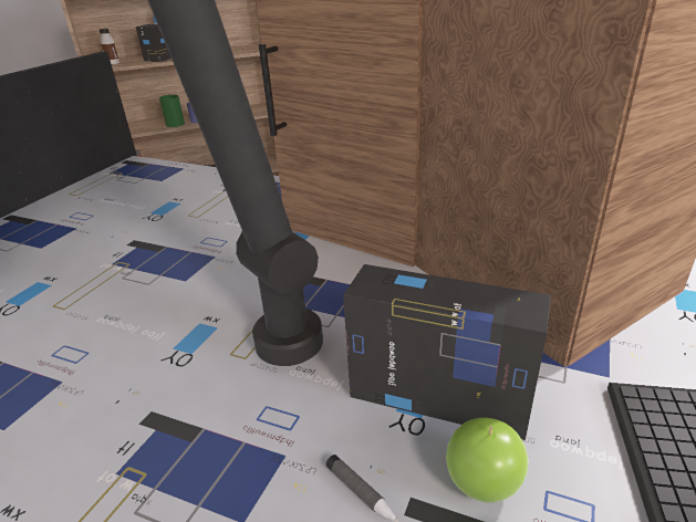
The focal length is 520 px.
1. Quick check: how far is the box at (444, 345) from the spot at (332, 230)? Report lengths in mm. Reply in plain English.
I get 440 mm.
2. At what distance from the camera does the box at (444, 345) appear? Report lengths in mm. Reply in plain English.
The camera is 529 mm from the box at (444, 345).
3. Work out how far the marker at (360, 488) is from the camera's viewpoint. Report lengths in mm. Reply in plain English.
Somewhere near 505 mm.
